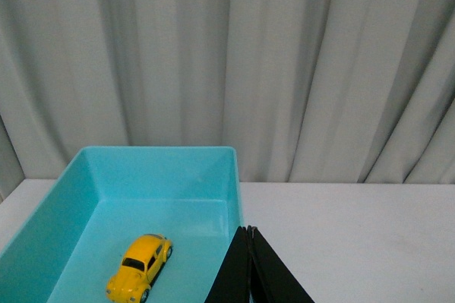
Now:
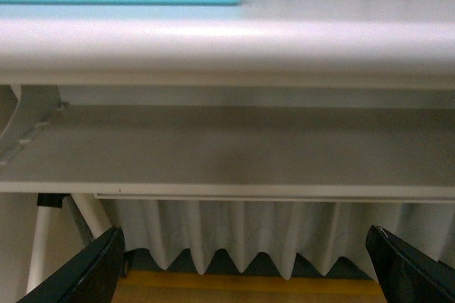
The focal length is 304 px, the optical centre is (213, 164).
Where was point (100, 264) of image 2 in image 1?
on the gripper
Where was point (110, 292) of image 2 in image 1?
on the gripper
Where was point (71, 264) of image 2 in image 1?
on the gripper
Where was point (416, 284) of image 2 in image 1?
on the gripper
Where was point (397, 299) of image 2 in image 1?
on the gripper
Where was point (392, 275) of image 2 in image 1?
on the gripper
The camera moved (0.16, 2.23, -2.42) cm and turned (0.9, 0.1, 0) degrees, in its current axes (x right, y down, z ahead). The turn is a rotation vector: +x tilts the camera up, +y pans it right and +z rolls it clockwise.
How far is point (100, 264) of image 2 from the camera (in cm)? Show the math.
In image 1: it moves with the camera, so can't triangulate
Depth ~ 8.2 cm
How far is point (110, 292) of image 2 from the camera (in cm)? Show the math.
In image 1: it moves with the camera, so can't triangulate
Depth ~ 9.0 cm
